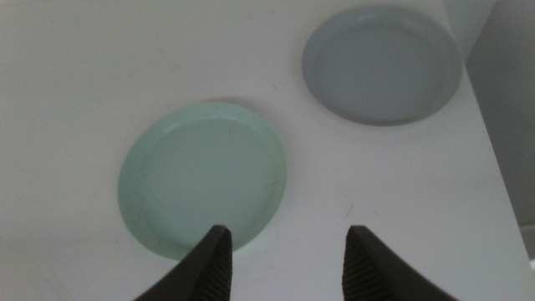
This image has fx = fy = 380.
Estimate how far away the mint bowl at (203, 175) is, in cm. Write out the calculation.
True size ≈ 18.6 cm
Edges: (118, 194), (285, 164)
Apparent size = √((285 − 118)² + (194 − 164)²) = 170 px
Depth = focal length × true size ÷ apparent size = 380 × 18.6 ÷ 170 = 41.6 cm
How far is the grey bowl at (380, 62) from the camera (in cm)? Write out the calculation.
True size ≈ 18.7 cm
Edges: (302, 65), (461, 65)
Apparent size = 461 − 302 = 159 px
Depth = focal length × true size ÷ apparent size = 380 × 18.7 ÷ 159 = 44.7 cm
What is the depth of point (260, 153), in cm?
43.2
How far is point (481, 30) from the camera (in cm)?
67.9
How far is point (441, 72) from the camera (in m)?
0.45
